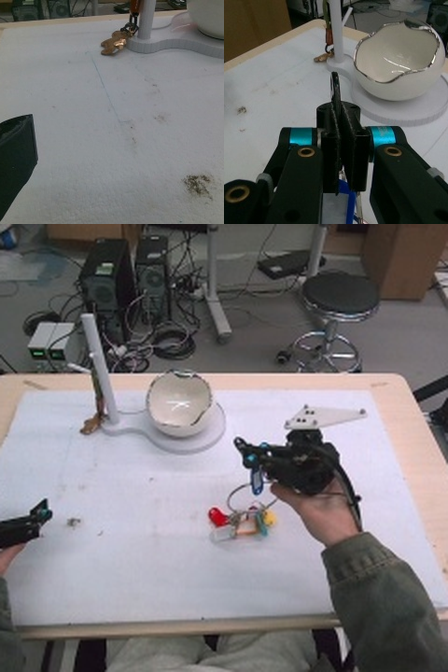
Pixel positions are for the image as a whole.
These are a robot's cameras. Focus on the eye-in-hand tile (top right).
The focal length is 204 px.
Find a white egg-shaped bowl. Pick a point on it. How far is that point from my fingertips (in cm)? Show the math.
Where the fingertips would meet: at (331, 123), depth ≈ 11.2 cm
White egg-shaped bowl: at (399, 60), depth ≈ 36.1 cm
Forward = object depth − fingertip depth = 36.1 − 11.2 = 24.9 cm
Right of the fingertips ≈ 14.0 cm
Down from the fingertips ≈ -9.7 cm
Distance = √(forward² + right² + down²) = √(24.9² + 14.0² + (-9.7)²) = 30.2 cm
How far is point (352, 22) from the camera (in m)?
2.098
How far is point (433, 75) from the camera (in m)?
0.278
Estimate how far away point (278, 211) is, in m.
0.047
